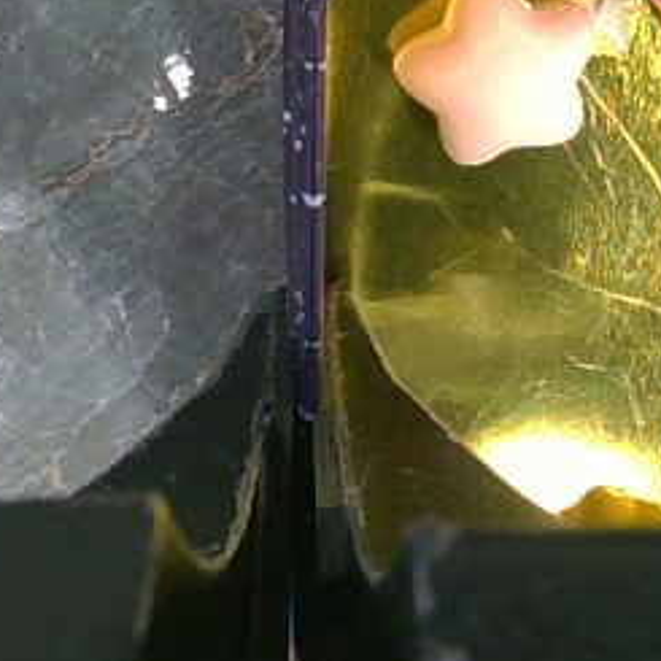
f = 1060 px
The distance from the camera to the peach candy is 5.2 inches.
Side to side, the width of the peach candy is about 0.9 inches.
